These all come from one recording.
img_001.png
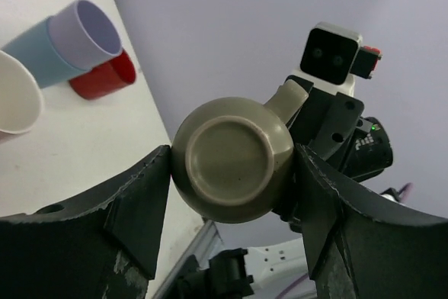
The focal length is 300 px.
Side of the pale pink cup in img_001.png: left.
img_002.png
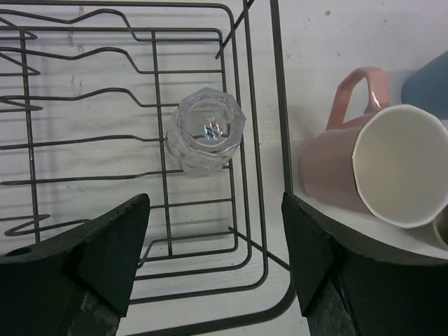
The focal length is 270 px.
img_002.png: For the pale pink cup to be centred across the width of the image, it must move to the left.
